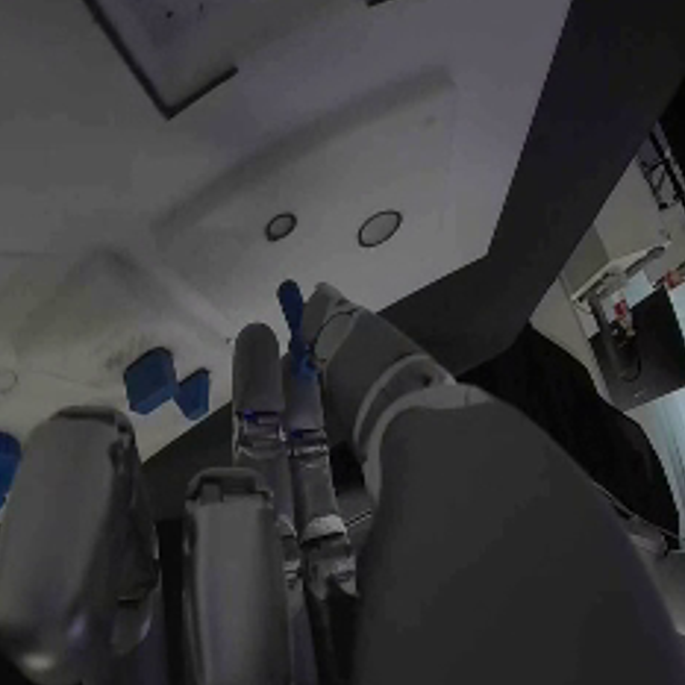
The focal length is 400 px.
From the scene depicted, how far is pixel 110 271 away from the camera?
13.2cm

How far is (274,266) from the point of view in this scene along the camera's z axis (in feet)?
0.58

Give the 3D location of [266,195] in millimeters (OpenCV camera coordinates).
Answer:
(-27, -42, 139)

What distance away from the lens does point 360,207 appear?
6.66 inches

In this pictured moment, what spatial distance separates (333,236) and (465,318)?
0.27m

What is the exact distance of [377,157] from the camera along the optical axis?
14.7 centimetres

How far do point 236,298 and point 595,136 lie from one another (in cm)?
21.2

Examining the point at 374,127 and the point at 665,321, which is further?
the point at 665,321

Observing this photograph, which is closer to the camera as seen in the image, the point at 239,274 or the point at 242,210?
the point at 242,210

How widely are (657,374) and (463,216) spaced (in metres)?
1.78

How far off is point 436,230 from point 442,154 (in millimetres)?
64

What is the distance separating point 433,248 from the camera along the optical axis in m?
0.24

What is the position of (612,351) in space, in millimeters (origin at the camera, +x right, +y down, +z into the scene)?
(1247, -29, 1588)

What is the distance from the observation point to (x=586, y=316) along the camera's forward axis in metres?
1.68

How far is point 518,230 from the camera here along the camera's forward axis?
27.6 centimetres

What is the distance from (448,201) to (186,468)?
0.31 meters

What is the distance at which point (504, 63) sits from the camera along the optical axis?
13.5 centimetres

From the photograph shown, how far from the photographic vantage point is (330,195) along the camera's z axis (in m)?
0.15

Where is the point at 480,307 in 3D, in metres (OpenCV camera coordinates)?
(0.141, -0.033, 0.398)

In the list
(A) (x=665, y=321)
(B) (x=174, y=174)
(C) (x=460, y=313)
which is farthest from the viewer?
(A) (x=665, y=321)

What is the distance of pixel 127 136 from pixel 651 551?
610mm

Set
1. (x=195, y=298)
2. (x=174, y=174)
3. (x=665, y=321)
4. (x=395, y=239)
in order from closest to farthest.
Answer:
(x=174, y=174) → (x=195, y=298) → (x=395, y=239) → (x=665, y=321)
